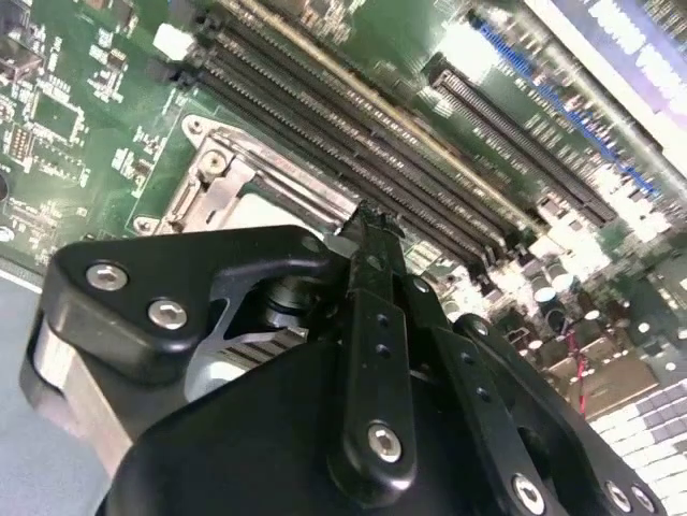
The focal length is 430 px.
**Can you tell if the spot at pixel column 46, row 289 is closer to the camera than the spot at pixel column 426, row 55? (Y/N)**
Y

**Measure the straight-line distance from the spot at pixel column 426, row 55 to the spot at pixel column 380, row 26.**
0.7in

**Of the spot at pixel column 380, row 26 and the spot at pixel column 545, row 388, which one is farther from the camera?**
the spot at pixel column 380, row 26

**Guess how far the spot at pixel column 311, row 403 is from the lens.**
2.8in

